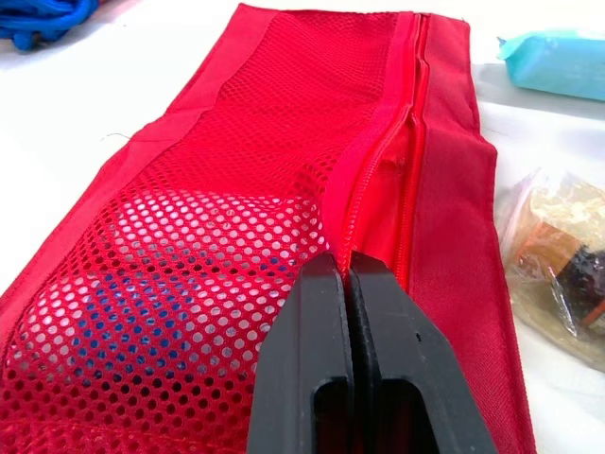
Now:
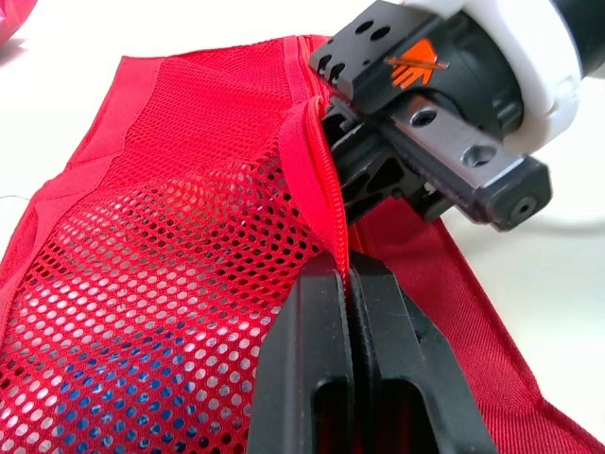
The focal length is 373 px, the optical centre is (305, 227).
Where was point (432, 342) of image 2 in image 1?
on the gripper
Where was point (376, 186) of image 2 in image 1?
moved
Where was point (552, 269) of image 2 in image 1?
out of view
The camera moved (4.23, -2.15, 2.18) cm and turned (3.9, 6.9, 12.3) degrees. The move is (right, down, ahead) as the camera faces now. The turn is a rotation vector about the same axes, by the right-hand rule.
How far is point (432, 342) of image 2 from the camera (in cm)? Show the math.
Match in image 1: it moves with the camera, so can't triangulate
Depth by eye ≈ 6.3 cm
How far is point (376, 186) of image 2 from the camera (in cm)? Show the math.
Match in image 1: it moved, so can't triangulate
Depth by eye ≈ 11.7 cm
